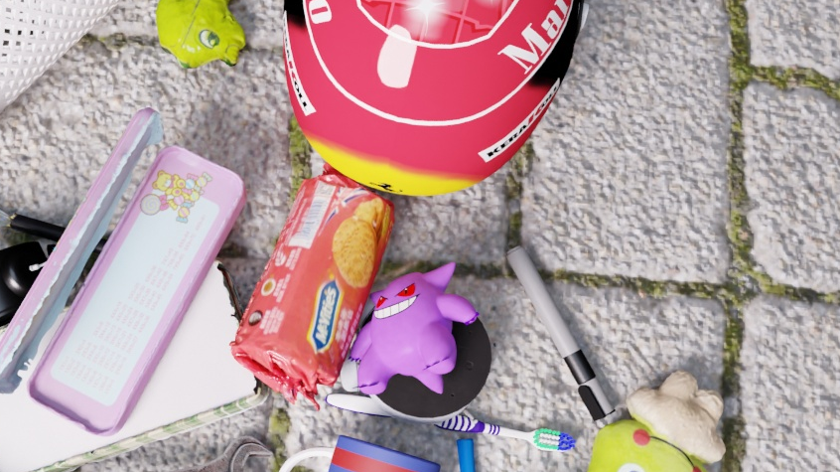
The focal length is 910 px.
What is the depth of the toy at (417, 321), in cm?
62.4
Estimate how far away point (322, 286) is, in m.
0.609
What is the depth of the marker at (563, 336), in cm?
68.2
